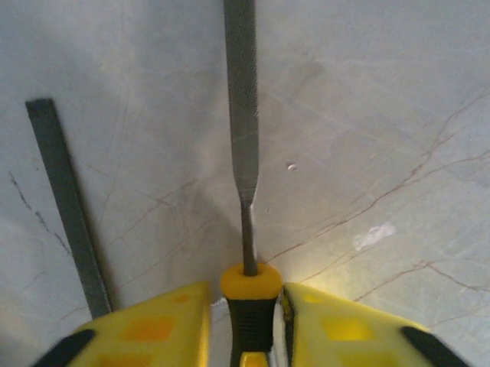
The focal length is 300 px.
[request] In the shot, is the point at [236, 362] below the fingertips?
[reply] yes
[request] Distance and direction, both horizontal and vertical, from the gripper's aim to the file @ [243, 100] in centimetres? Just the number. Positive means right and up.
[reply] -0.1, +5.8
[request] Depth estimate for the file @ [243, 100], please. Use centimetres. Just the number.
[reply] 7.7
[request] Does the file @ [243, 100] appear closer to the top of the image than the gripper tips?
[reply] yes
